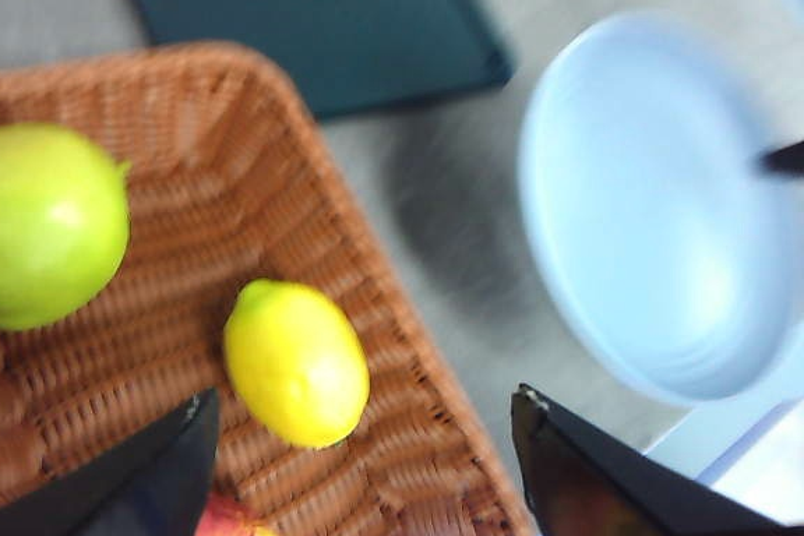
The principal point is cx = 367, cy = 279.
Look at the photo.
Q: Where in 3D space is the lemon, relative to the camera? Use the camera axes x right, y down, z forward and give the answer in inches.
A: [-1.1, 1.4, 10.4]
